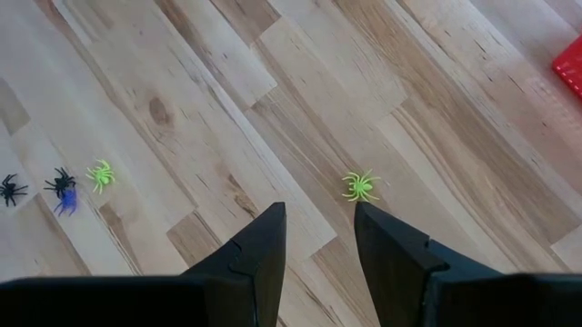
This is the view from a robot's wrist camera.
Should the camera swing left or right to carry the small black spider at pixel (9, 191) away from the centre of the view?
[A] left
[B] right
B
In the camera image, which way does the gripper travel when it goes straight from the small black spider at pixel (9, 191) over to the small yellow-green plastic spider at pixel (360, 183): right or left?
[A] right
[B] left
A
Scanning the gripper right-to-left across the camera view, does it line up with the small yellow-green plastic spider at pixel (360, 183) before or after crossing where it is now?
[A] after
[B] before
B
